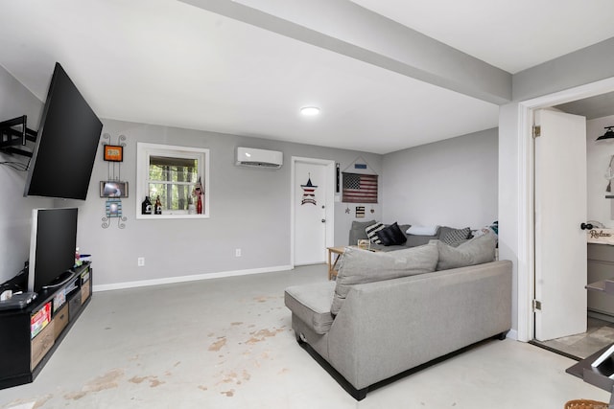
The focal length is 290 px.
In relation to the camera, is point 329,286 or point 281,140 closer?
point 329,286

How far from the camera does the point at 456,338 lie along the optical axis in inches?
81.5

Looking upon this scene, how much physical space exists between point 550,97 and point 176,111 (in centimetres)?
379

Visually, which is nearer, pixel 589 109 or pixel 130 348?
pixel 130 348

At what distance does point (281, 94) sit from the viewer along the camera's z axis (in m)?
3.01

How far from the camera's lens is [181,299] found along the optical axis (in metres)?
3.50

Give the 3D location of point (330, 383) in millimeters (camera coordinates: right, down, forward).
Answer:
(151, 1152, 1858)

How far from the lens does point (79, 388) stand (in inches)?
71.6

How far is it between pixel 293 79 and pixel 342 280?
73.7 inches

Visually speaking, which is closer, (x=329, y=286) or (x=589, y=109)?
(x=329, y=286)

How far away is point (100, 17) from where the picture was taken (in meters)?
1.83

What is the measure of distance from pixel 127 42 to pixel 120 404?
2.38 metres

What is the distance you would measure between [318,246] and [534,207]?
3.75m

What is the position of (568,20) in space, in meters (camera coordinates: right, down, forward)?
(1.63, -1.15, 1.80)

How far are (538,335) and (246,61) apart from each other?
10.9 ft

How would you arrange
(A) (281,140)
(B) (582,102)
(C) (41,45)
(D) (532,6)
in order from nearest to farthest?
(D) (532,6)
(C) (41,45)
(B) (582,102)
(A) (281,140)

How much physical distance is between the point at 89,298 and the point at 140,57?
2.86m

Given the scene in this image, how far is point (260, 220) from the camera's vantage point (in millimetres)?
4902

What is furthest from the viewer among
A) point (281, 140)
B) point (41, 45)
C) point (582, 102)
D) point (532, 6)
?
point (281, 140)

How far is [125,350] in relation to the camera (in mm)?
2291

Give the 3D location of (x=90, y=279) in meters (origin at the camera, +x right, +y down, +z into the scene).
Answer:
(-2.66, 0.92, 3.55)

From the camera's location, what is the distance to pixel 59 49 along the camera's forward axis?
7.21 ft

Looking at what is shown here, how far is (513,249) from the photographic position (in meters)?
2.50
